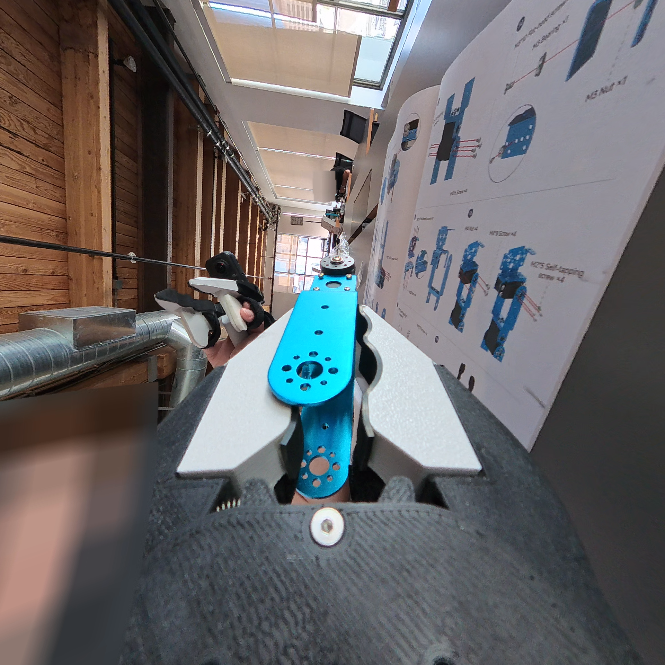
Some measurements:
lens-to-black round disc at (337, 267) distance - 14.8cm
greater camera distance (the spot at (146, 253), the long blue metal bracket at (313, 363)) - the spot at (146, 253)
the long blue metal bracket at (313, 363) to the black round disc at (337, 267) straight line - 7.3cm
